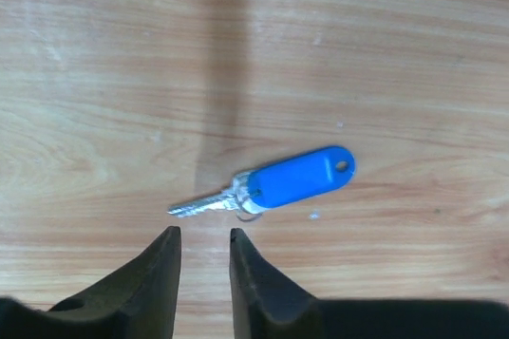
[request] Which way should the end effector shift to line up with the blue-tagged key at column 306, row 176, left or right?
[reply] Horizontally, the blue-tagged key is offset from the gripper to the right.
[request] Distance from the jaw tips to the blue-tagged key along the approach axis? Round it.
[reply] In the gripper's forward direction, the gap from the tips to the blue-tagged key measures 3 cm.
